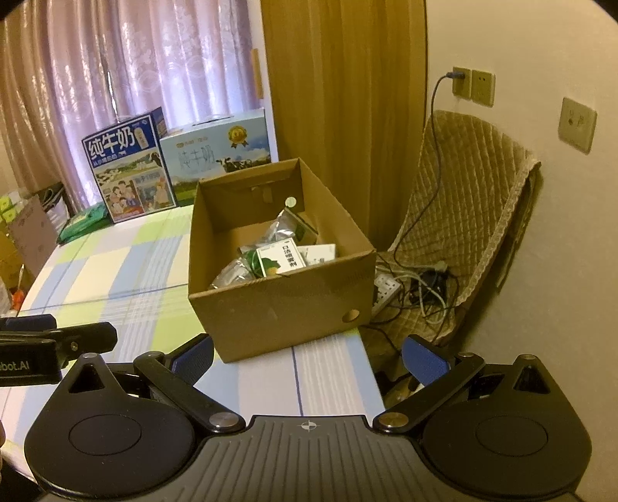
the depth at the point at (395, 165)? Approximately 93.6 cm
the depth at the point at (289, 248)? Approximately 40.6 cm
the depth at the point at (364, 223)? Approximately 107.1 cm
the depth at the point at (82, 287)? Approximately 51.8 cm
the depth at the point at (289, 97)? Approximately 72.5 cm
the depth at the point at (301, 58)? Approximately 65.5 cm
